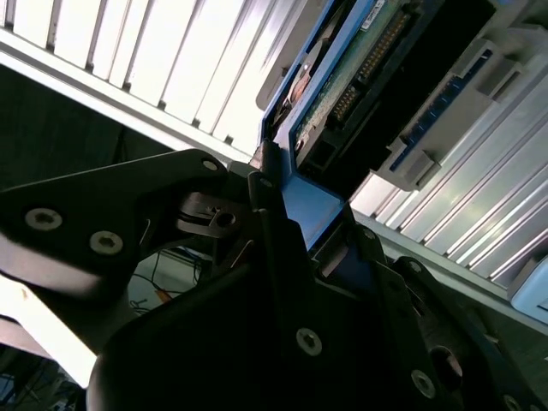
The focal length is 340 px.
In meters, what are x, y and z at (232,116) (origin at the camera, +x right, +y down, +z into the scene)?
(-0.043, -0.093, 0.365)

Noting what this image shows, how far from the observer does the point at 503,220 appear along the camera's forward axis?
41.3 centimetres

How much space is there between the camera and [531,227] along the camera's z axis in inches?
16.36

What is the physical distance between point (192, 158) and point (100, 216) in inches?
1.59

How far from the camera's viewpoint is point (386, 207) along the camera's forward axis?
0.411 meters

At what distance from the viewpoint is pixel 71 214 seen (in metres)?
0.074

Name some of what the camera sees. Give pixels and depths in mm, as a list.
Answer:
- disk (347, 95): 124 mm

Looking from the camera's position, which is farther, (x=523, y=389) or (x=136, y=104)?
(x=136, y=104)

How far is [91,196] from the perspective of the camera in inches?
3.16

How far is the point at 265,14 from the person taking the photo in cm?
31.3

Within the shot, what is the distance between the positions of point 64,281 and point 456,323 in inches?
4.23

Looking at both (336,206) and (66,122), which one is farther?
(66,122)

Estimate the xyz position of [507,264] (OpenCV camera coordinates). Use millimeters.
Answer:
(313, 82, 449)

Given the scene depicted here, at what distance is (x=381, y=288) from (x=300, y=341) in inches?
1.45

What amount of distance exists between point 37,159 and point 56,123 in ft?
0.634

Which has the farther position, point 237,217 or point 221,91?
point 221,91

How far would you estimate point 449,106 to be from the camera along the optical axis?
336 millimetres

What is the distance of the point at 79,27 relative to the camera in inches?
12.88
